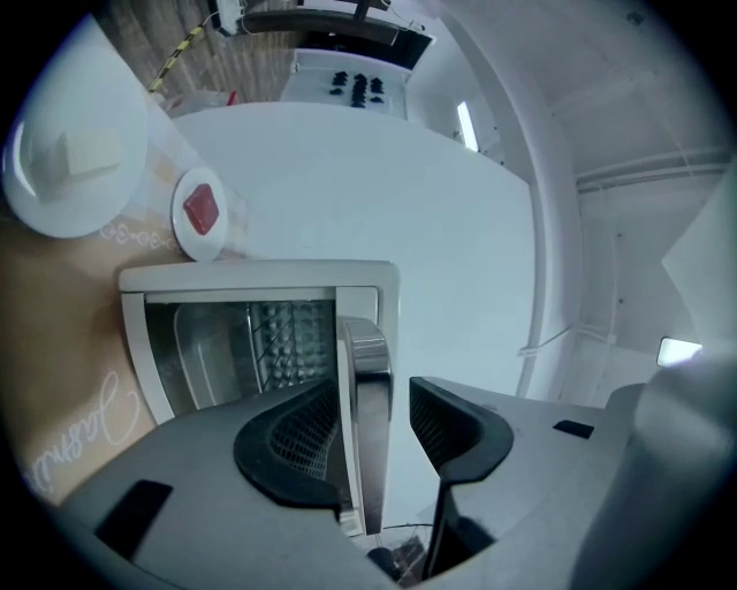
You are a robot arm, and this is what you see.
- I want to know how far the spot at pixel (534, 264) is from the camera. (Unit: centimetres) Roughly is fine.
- ~79 centimetres
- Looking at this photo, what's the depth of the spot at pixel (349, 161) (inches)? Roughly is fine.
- ~18 inches
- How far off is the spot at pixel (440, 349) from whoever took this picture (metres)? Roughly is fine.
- ~0.60 metres
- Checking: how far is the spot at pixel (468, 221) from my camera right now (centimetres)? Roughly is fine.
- ~60 centimetres
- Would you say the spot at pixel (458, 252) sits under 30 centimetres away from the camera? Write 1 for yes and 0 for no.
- 0
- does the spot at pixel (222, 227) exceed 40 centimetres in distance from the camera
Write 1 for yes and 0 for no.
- 0
